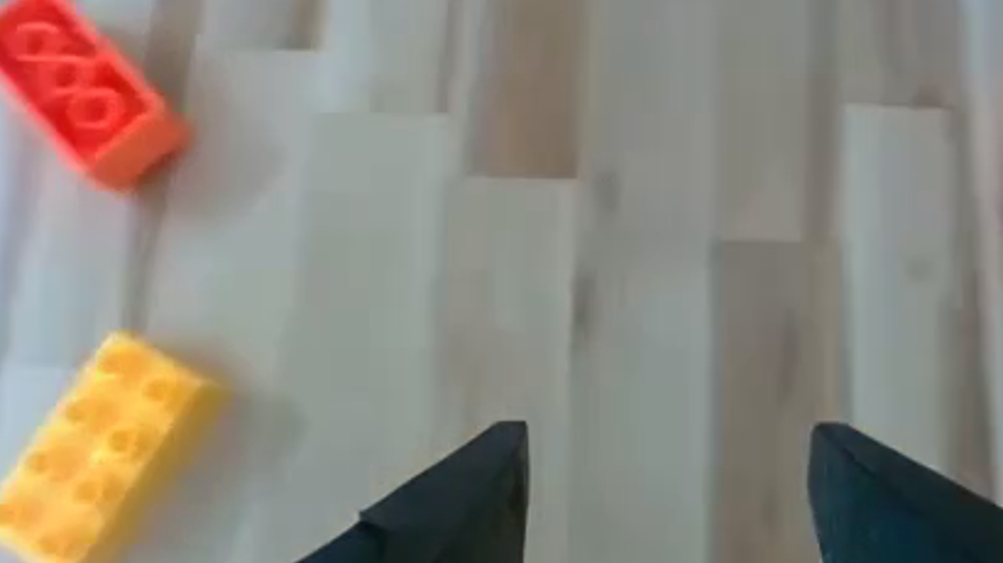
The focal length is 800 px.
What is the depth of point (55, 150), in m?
0.266
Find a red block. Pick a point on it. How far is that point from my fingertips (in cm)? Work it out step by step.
Where the fingertips would meet: at (683, 464), depth ≈ 11.0 cm
Red block: at (79, 89), depth ≈ 24.6 cm
Ahead = object depth - fingertip depth = 24.6 - 11.0 = 13.6 cm
Right of the fingertips ≈ -17.7 cm
Down from the fingertips ≈ -9.3 cm
Straight-line distance = √(ahead² + right² + down²) = √(13.6² + (-17.7)² + (-9.3)²) = 24.2 cm
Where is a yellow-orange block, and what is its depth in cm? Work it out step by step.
Position in the image: (118, 436)
Opposite edges: (29, 561), (173, 360)
Span in pixels = √((173 - 29)² + (561 - 360)²) = 247 px
Real span ≈ 6.5 cm
Distance from the camera = focal length · real span / span in pixels = 800 · 6.5 / 247 = 21.1 cm
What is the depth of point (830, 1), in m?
0.279
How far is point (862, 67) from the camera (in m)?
0.273
